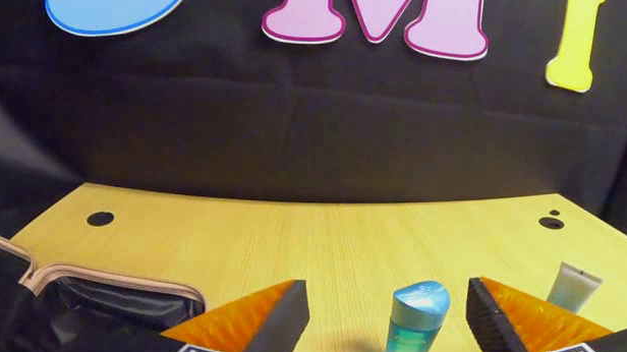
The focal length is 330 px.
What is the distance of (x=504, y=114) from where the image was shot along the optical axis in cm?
51.7

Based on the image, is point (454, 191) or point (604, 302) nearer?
point (604, 302)

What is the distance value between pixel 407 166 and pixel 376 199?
94 mm

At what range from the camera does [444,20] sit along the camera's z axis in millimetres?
414

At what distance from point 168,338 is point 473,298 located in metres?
0.12

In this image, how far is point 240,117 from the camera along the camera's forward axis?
483 millimetres

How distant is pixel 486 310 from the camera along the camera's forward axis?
108 mm

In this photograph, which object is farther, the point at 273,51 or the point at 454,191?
the point at 454,191

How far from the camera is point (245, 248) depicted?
467 mm

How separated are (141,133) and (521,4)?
68.8 centimetres

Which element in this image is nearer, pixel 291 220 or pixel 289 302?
pixel 289 302

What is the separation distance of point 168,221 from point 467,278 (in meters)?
0.47

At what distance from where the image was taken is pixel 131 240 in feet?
1.47

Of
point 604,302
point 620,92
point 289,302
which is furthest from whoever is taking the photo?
point 620,92

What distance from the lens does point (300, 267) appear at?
0.44 m

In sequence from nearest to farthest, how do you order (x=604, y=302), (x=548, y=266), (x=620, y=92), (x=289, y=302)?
(x=289, y=302)
(x=604, y=302)
(x=548, y=266)
(x=620, y=92)

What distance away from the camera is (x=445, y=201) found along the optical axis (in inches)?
24.32

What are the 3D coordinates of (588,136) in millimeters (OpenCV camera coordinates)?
(641, -88, 575)

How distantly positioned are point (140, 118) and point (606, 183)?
1.12 m

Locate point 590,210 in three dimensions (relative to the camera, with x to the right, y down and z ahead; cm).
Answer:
(78.3, 14.6, 70.6)

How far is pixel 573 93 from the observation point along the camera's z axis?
50.9cm

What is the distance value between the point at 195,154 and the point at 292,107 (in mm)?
184

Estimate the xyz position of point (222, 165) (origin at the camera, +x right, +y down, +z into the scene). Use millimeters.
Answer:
(-153, -16, 536)
